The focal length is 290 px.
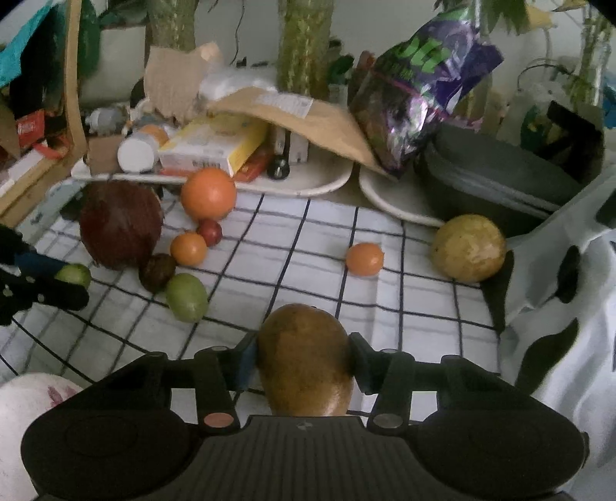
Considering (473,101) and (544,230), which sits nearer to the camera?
(544,230)

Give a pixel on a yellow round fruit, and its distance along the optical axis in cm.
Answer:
[468, 247], 19.1 cm

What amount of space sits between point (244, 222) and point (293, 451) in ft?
0.76

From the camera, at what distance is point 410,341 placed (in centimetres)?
18.3

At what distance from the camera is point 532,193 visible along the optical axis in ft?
0.61

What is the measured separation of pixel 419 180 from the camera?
0.27 metres

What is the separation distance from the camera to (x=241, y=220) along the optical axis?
26.3 centimetres

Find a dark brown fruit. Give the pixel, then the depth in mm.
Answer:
(157, 272), 197 mm

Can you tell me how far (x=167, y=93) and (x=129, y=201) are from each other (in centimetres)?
21.8

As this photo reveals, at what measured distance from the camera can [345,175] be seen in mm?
288

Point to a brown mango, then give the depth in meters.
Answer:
(306, 357), 0.120 meters

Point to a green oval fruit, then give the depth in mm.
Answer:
(188, 297), 179 mm

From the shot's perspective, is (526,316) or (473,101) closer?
(526,316)

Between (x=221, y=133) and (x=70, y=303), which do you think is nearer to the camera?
(x=70, y=303)

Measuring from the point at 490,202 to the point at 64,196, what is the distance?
505mm

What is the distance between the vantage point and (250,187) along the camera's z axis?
0.913 feet

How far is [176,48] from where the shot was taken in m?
0.33

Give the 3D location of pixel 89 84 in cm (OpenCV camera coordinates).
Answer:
(-66.8, -57.0, 56.4)

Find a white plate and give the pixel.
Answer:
[27,416]

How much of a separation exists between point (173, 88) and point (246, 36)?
25.20 inches

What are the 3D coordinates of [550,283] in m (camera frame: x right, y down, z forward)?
(0.183, 0.011, 0.157)

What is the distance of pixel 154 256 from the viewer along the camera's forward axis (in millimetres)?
205

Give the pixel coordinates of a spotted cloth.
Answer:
(570,293)
